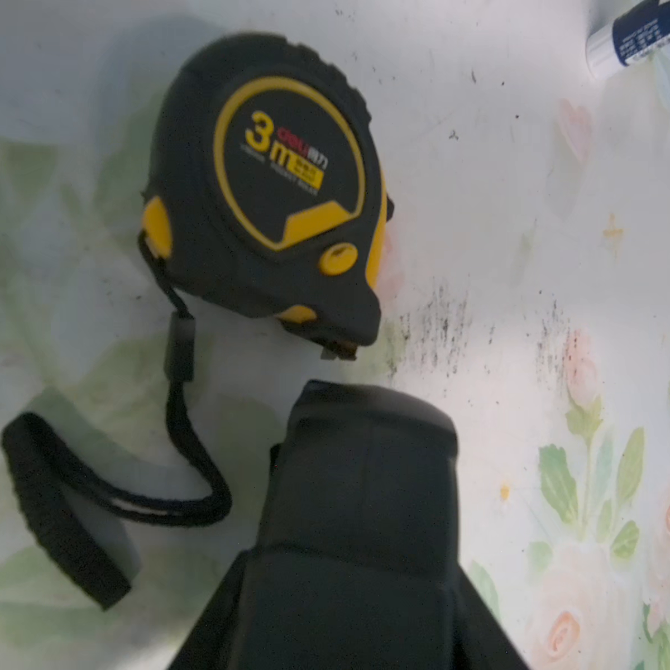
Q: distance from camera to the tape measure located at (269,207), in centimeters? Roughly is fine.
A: The depth of the tape measure located at (269,207) is 9 cm.
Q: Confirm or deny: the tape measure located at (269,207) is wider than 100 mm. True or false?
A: False
